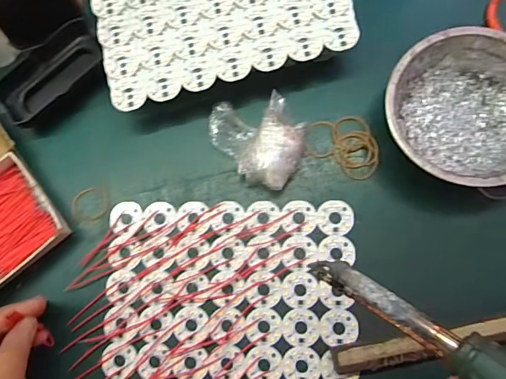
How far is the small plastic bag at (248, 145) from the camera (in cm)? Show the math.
Opposite edges: (275, 89), (274, 191)
Actual span ~ 8.8 cm
Span in pixels = sqrt((275 - 274)**2 + (191 - 89)**2) = 102 px
Focal length ~ 400 px
Distance from the camera = focal length * actual span / span in pixels = 400 * 8.8 / 102 = 34.5 cm
